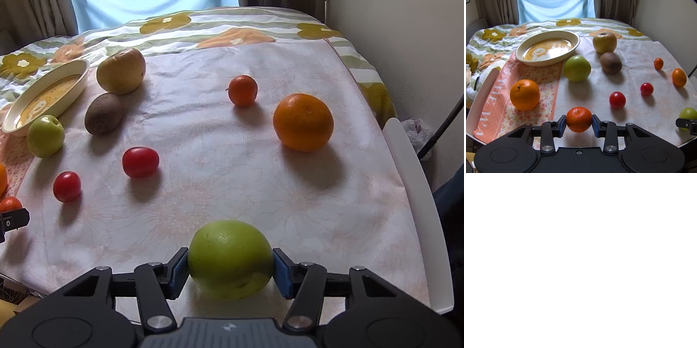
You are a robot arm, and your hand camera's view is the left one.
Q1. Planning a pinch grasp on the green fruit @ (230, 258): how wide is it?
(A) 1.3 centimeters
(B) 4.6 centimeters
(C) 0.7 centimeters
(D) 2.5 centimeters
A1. (B)

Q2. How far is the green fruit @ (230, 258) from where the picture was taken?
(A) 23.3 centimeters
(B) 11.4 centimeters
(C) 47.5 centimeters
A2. (B)

